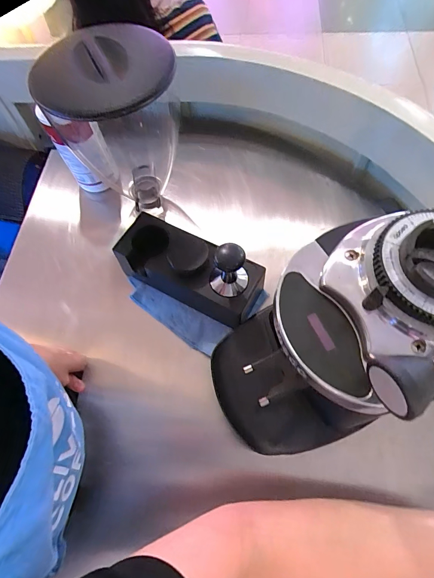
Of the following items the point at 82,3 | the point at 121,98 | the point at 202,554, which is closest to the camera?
the point at 202,554

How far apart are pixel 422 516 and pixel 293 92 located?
70.7 centimetres

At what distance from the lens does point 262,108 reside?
73.7 centimetres

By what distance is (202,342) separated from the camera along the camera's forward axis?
0.556 metres

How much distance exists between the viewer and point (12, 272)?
0.633 meters

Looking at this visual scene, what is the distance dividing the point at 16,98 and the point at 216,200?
1.609 ft

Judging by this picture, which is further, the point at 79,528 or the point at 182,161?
the point at 182,161

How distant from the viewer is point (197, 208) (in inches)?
28.26

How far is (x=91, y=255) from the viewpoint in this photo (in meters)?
0.691

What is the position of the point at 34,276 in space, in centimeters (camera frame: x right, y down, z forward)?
(-34.7, -2.3, 63.6)

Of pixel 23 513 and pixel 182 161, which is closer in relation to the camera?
pixel 23 513

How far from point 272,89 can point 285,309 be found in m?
0.557

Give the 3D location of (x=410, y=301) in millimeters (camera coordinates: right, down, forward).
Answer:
(150, 9, 259)

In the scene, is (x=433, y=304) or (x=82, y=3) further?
(x=82, y=3)

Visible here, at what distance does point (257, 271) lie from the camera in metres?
0.542

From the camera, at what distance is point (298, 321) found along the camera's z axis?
336 millimetres

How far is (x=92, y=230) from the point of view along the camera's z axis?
823 millimetres

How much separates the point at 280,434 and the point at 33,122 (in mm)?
868

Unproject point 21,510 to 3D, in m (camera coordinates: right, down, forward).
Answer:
(-0.133, 0.150, 0.227)

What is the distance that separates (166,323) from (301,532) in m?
0.362

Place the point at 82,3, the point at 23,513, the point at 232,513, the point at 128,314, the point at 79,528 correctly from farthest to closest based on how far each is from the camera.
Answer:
the point at 82,3
the point at 128,314
the point at 79,528
the point at 232,513
the point at 23,513

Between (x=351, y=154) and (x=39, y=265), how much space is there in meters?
0.679

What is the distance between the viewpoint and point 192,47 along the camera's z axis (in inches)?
26.29
